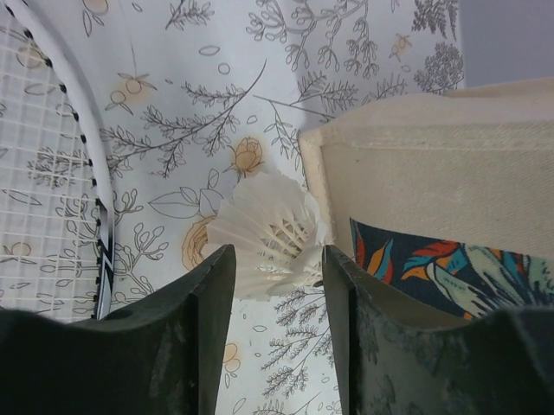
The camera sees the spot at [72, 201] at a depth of 6.0 inches.
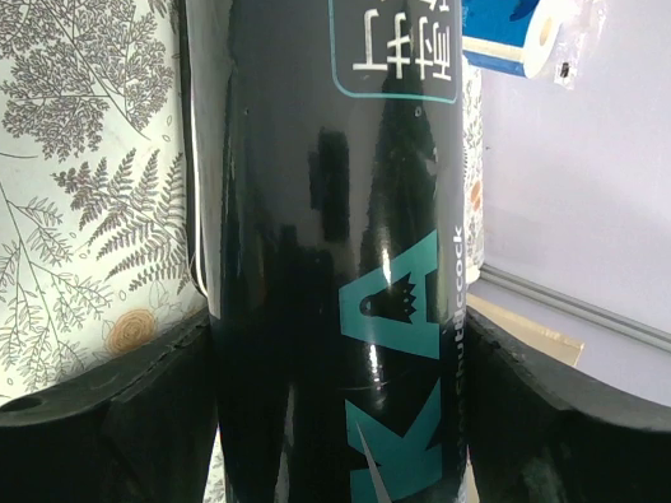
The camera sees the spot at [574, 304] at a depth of 40.1 inches.
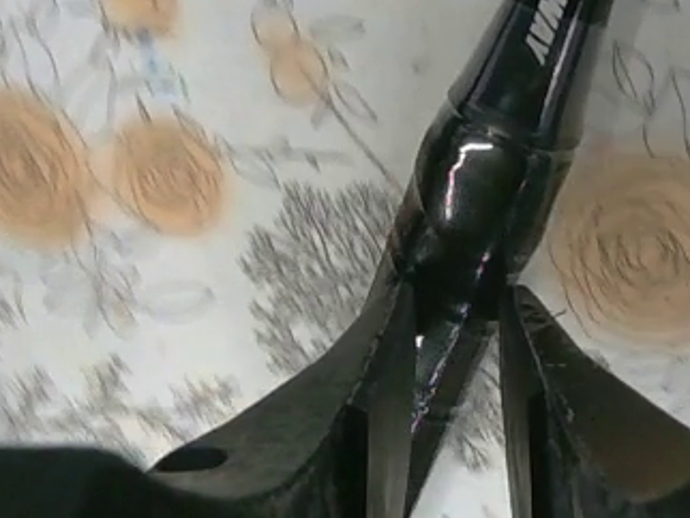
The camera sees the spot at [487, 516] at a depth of 7.6 inches.
